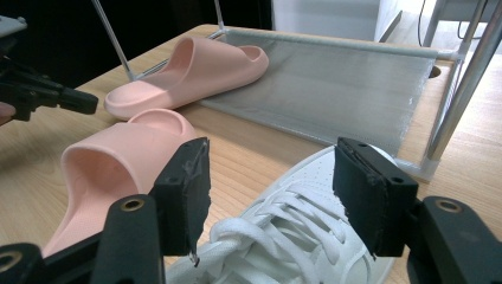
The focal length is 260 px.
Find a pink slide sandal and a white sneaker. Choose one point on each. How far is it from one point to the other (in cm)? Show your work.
Pink slide sandal: pixel (211, 68), depth ≈ 36.4 cm
White sneaker: pixel (303, 236), depth ≈ 13.9 cm
Offset across the image ≈ 17.7 cm
Depth offset = 36.4 - 13.9 = 22.5 cm
Distance = sqrt(offset across the image^2 + depth offset^2) = sqrt(17.7^2 + 22.5^2) = 28.6 cm
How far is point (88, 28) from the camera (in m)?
1.05
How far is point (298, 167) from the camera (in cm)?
20.8
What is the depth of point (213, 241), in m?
0.13
